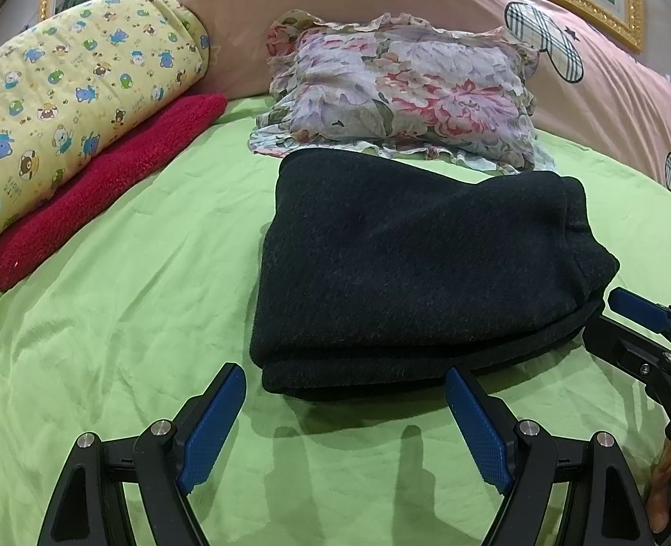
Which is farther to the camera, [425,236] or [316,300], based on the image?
[425,236]

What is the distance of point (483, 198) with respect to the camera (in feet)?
0.494

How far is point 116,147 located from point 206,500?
439 mm

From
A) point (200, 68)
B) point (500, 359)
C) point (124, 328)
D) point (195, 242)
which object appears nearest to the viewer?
point (500, 359)

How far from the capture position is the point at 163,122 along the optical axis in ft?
1.195

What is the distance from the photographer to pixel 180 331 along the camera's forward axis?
165 millimetres

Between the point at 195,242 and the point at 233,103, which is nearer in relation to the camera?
the point at 195,242

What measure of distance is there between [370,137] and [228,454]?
0.386 meters

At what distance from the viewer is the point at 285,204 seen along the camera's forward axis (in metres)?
0.163

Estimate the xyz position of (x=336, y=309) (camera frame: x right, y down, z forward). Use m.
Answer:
(0.000, 0.015, 0.118)

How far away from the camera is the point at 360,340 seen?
0.113 m

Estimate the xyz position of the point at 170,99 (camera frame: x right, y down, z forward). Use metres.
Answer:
(-0.281, -0.296, 0.383)

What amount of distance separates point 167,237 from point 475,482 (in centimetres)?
28.2

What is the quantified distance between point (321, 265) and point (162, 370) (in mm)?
111

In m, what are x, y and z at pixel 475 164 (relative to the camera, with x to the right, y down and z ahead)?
(0.187, -0.149, 0.353)

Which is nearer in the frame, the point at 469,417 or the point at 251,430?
the point at 469,417

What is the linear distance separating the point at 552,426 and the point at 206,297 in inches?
9.35

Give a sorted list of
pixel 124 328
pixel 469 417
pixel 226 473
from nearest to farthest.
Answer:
pixel 469 417, pixel 226 473, pixel 124 328

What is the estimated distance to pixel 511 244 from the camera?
143 millimetres

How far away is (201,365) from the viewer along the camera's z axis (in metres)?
0.150

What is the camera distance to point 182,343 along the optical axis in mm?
159

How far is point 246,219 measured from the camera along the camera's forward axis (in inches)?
9.87

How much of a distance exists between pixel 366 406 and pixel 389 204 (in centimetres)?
11.2
